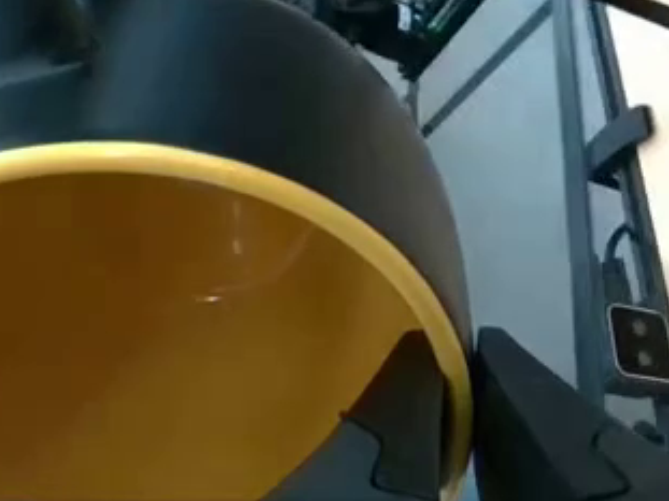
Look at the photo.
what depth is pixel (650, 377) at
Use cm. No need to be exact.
37
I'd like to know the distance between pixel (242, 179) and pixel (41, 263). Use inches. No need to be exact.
3
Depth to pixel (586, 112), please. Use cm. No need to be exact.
51
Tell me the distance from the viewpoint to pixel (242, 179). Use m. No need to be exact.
0.07
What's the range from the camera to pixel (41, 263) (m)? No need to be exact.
0.14
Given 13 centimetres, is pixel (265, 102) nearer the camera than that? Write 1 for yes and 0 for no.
1
